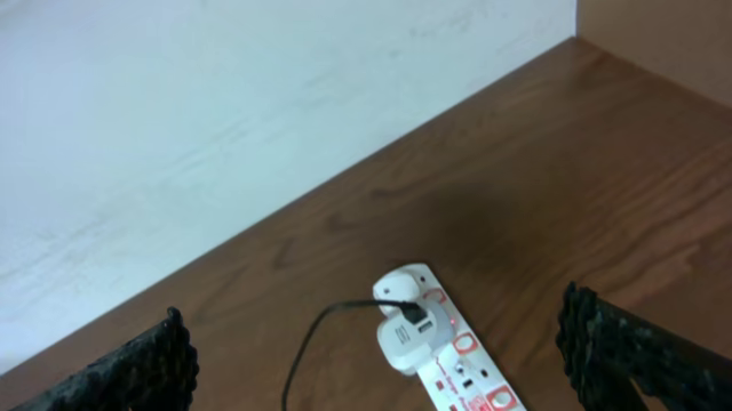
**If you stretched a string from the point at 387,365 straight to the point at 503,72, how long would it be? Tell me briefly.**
About 0.454 m, straight-line.

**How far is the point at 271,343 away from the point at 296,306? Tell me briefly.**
Roughly 0.051 m.

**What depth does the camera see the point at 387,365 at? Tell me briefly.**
About 0.386 m.

